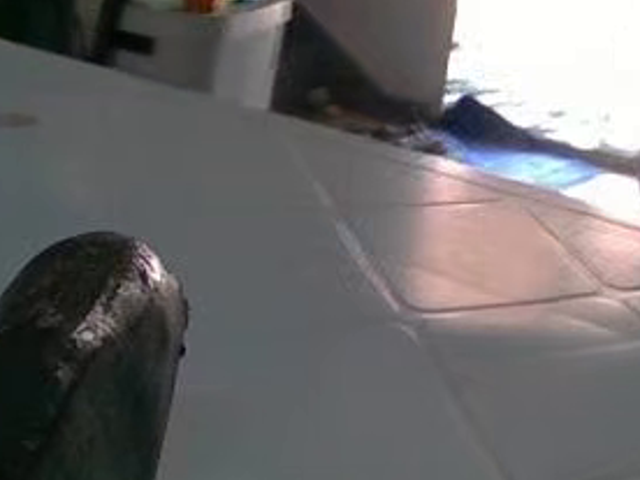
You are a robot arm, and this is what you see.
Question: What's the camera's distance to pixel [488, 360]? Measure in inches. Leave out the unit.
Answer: 12.7

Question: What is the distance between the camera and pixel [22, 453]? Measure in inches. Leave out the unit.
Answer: 2.7

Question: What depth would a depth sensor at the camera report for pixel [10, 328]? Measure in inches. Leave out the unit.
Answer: 3.1

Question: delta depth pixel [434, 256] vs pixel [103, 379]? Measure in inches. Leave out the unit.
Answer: 12.8

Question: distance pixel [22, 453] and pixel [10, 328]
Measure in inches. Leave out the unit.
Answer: 0.6

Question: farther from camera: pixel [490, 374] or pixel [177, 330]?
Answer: pixel [490, 374]

